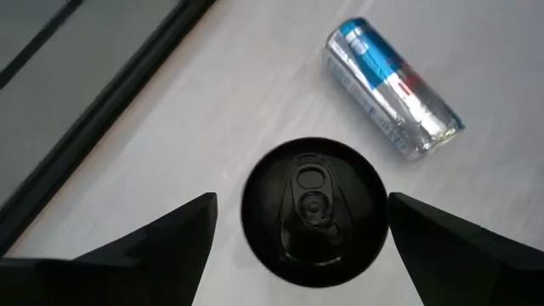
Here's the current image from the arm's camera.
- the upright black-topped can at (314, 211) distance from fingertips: 0.010 m
